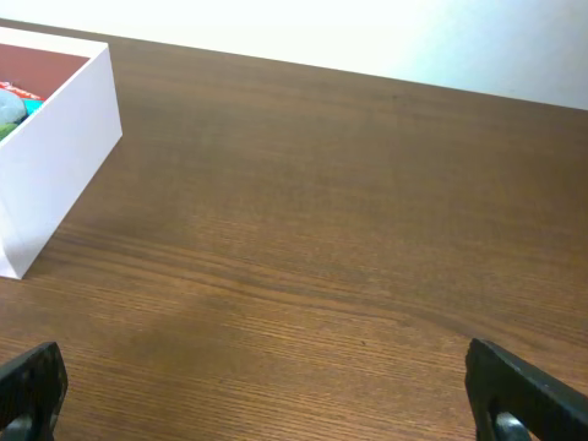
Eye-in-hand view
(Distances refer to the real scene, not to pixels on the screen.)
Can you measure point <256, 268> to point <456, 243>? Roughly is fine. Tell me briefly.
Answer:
Best guess: 0.17 m.
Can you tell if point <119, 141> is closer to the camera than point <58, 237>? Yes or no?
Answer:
no
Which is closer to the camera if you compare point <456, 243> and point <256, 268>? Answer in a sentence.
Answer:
Point <256, 268> is nearer the lens.
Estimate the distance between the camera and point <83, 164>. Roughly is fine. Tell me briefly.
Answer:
Roughly 0.32 m.
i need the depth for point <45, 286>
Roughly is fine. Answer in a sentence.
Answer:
That's 0.26 m.
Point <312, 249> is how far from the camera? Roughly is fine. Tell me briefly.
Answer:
Approximately 0.32 m.
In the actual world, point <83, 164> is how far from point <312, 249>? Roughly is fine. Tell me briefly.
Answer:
Straight line: 0.20 m.
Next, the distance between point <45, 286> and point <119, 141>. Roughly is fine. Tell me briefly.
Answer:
approx 0.18 m
